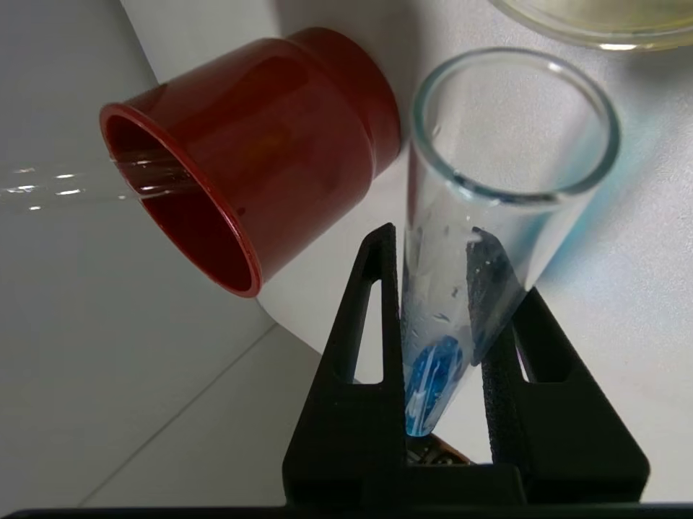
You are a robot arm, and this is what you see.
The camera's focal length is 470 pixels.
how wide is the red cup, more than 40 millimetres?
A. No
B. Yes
B
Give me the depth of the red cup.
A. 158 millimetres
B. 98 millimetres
A
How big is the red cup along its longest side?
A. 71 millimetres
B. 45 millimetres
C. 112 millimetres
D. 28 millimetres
C
